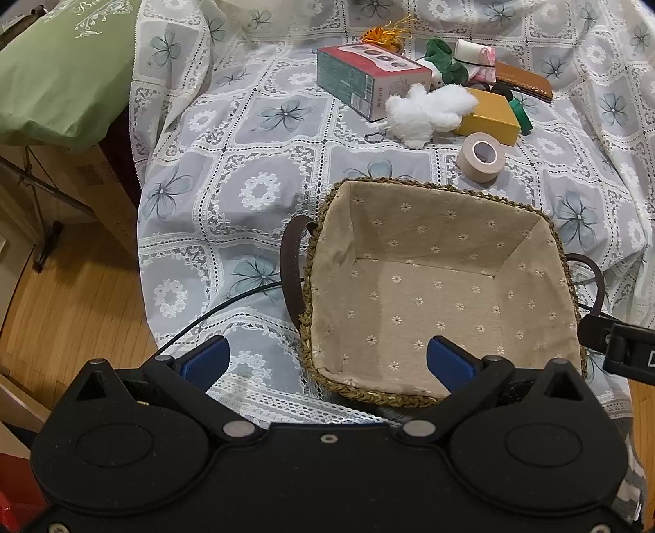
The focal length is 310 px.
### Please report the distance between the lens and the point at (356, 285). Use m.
0.285

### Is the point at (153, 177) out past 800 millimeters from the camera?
No

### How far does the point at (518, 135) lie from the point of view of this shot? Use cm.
29.3

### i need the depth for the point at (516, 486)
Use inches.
1.4

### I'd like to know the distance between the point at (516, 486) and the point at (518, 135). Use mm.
378

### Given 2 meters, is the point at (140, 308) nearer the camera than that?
Yes

